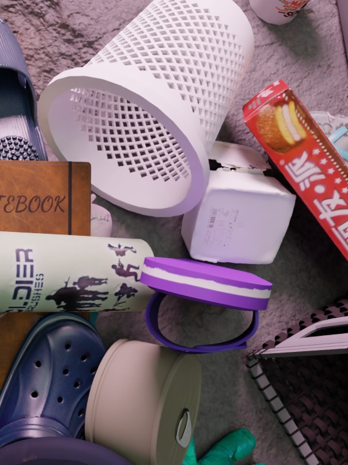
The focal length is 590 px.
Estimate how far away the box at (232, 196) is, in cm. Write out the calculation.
Edges: (253, 148), (205, 261)
Actual span ≈ 14.6 cm
Span in pixels = sqrt((253 - 205)^2 + (261 - 148)^2) = 123 px
Depth = focal length * actual span / span in pixels = 590 * 14.6 / 123 = 70.0 cm
